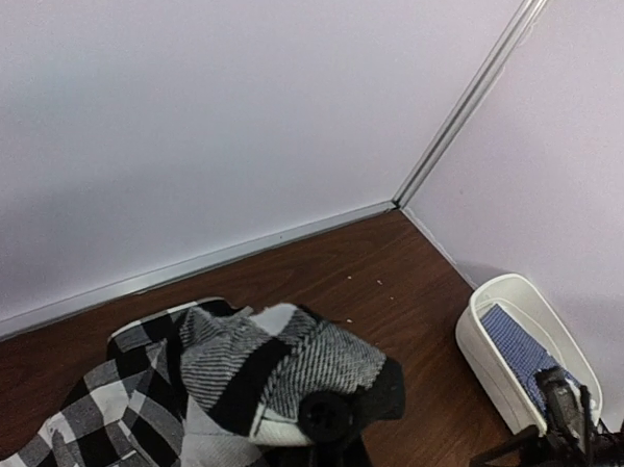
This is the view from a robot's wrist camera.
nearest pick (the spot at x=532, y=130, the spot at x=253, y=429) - The spot at x=253, y=429.
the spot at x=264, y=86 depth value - 36 centimeters.
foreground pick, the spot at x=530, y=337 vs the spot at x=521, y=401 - The spot at x=521, y=401.
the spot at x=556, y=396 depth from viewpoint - 22 centimeters.
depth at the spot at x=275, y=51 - 33 centimeters.
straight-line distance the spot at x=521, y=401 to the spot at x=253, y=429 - 54 centimeters.
